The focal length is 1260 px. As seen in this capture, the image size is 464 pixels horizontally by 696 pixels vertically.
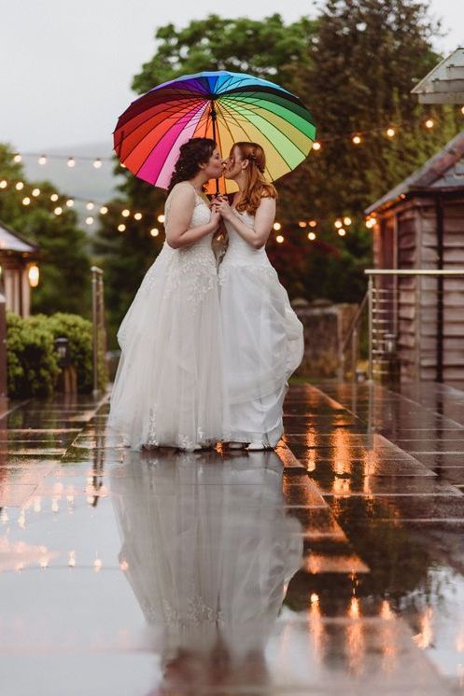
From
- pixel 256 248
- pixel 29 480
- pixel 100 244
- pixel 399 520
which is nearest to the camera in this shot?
pixel 399 520

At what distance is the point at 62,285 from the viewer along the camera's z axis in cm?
5916

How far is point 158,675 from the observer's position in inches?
141

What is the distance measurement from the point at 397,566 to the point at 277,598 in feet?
2.14

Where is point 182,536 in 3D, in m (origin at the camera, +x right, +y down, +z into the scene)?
(-0.22, 0.82, 5.48)

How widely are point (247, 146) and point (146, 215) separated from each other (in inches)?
1145

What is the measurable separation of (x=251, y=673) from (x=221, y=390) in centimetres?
480

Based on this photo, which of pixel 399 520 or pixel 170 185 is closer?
pixel 399 520

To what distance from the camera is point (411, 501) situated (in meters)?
6.41

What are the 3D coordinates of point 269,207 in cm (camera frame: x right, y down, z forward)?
(25, -94, 844)

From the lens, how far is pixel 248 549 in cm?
525

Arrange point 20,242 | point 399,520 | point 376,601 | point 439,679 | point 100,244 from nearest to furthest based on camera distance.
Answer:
point 439,679 → point 376,601 → point 399,520 → point 20,242 → point 100,244

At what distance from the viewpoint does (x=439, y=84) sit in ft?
39.6

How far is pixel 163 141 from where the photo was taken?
9227mm

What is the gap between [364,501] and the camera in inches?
252

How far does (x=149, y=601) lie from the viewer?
443 centimetres

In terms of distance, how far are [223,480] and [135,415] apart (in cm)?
158

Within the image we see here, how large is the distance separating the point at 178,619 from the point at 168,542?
1.19 m

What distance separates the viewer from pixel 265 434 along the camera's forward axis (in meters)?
8.42

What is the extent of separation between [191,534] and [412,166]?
26080mm

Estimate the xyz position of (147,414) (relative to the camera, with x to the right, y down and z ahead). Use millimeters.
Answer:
(-561, 446, 8406)

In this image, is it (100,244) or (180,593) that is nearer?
(180,593)

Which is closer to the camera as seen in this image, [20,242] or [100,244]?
[20,242]
